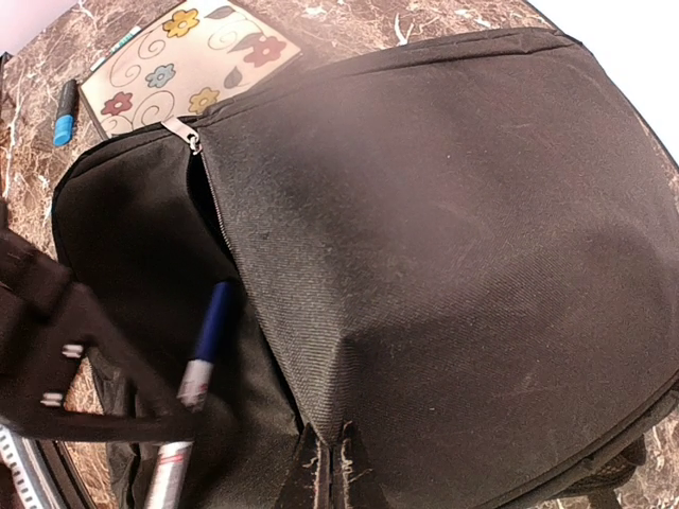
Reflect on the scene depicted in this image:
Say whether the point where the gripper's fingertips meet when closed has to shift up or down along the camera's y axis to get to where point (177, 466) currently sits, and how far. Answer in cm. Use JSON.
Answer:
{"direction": "down", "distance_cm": 4.3}

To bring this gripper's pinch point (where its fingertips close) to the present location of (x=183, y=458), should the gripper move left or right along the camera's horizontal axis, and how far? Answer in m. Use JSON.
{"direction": "left", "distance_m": 0.067}

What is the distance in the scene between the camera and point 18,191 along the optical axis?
33.8 cm

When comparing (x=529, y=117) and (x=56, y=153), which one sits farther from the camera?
(x=56, y=153)

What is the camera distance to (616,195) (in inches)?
5.62

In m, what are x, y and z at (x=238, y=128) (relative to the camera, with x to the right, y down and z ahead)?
(-0.049, -0.068, 0.183)

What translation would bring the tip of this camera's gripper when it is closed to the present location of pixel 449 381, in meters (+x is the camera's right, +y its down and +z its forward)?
(0.044, -0.005, 0.032)

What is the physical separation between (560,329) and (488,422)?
1.93 inches

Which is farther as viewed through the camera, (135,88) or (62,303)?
(135,88)

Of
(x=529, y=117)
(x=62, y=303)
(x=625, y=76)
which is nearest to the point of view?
(x=62, y=303)

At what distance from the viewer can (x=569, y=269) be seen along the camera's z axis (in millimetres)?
134

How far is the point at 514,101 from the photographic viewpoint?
0.167 metres

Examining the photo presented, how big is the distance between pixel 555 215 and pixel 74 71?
0.570m

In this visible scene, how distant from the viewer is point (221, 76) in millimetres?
326

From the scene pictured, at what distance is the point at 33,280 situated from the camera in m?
0.097

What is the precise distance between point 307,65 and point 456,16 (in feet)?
0.606

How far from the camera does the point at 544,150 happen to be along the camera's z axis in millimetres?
155

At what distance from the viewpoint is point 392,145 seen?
0.163 metres

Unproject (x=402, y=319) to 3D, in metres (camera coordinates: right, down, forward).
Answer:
(0.027, 0.024, 0.131)

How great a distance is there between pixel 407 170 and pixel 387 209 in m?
0.022

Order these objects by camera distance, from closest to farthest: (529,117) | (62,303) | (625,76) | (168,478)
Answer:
(62,303)
(168,478)
(529,117)
(625,76)

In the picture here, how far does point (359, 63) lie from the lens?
18.8cm

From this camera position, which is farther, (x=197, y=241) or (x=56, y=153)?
(x=56, y=153)

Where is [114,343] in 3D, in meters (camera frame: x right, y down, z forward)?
(-0.087, 0.035, 0.126)

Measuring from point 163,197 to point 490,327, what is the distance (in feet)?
0.565

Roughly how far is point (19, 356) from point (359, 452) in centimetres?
11.9

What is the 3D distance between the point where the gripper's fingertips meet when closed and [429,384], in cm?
4.9
